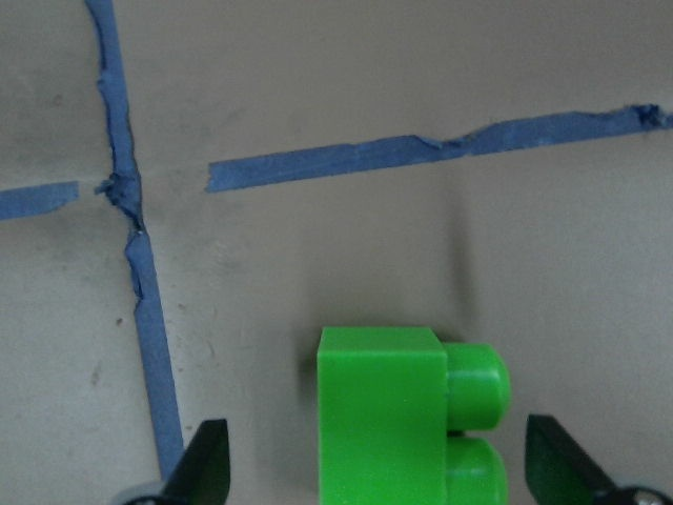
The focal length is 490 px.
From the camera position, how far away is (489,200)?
0.168 m

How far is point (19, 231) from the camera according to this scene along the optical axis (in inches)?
6.84

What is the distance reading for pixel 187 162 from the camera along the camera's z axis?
0.170 meters

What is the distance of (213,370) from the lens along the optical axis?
0.577ft

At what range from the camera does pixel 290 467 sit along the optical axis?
0.585ft

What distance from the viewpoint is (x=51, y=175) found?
0.564 feet

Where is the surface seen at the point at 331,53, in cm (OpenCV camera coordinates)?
(-0.2, -6.8, 16.6)

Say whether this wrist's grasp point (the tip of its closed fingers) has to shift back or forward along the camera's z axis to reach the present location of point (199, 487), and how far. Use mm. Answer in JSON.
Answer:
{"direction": "back", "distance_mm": 45}

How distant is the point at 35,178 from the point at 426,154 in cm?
13.7

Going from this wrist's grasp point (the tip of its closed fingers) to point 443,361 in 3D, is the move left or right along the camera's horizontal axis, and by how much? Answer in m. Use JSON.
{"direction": "right", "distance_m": 0.019}

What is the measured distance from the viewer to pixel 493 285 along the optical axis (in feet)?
0.560

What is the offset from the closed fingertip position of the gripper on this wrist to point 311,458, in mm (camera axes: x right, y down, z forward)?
(-22, 17, 18)

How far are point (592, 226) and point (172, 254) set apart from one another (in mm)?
146

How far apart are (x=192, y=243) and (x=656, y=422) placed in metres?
0.177

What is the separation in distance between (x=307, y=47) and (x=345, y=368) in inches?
4.19

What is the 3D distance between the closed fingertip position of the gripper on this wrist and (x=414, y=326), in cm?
3.7

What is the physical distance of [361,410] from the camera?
5.63 inches

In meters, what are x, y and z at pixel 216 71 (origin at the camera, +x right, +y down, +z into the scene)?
(-0.042, -0.062, 0.167)

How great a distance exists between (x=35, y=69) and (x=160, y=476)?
15.2 cm

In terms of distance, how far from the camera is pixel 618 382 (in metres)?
0.172

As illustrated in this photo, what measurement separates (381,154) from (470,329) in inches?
2.71

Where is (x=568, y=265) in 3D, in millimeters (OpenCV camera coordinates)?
(80, 5, 169)
